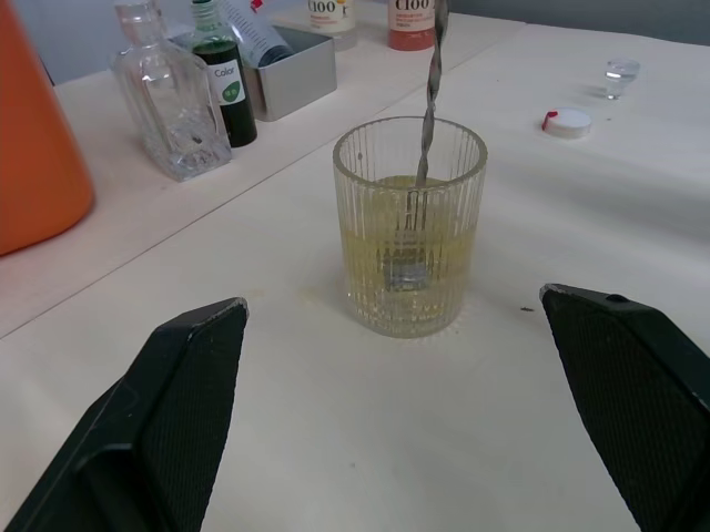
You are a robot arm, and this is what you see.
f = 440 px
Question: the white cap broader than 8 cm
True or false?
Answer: false

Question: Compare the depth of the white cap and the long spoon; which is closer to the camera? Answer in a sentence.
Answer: In this photo, of the white cap and the long spoon, the one closer to the camera is the long spoon.

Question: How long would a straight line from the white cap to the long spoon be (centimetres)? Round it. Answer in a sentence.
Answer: The distance separating the white cap and the long spoon is roughly 22 cm.

